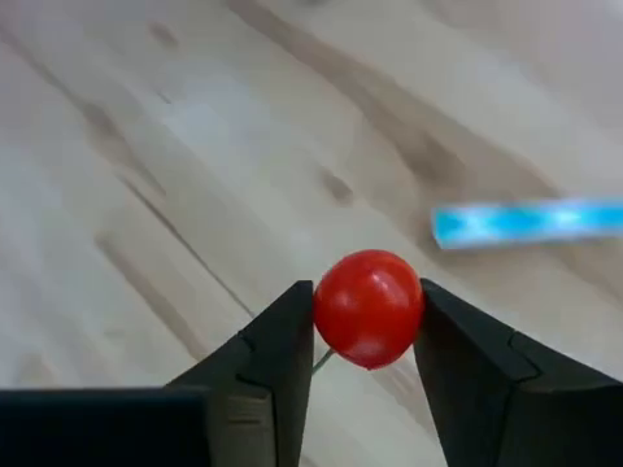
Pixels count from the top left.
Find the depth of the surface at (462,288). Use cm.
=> ~19.1 cm
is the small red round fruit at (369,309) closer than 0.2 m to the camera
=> Yes
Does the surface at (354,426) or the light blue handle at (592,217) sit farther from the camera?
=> The surface at (354,426)
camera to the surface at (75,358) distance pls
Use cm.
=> ~27.5 cm
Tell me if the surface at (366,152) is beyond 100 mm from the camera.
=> Yes
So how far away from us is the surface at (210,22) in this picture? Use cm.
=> ~24.0 cm
